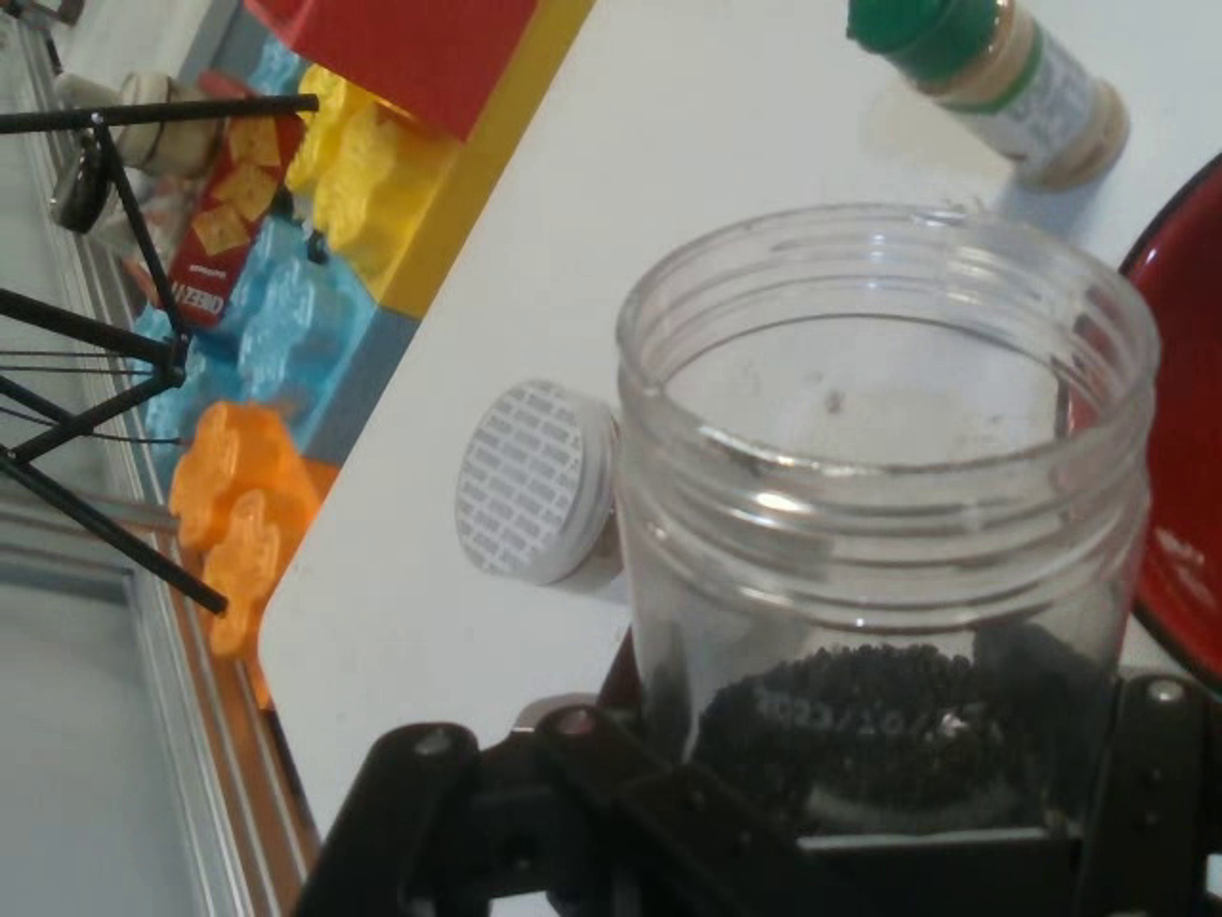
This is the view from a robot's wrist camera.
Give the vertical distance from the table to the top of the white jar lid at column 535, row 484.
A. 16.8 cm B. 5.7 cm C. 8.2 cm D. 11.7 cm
D
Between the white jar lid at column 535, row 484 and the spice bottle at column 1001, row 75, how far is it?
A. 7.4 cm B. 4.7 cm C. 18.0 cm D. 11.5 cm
C
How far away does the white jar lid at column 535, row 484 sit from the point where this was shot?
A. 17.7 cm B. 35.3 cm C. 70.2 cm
B
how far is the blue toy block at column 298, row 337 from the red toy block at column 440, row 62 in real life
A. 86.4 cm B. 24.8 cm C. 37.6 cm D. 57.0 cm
B
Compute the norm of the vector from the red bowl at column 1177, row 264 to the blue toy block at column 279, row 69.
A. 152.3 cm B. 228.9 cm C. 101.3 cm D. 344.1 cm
C
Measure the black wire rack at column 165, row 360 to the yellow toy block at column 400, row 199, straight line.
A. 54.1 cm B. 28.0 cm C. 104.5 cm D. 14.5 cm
B
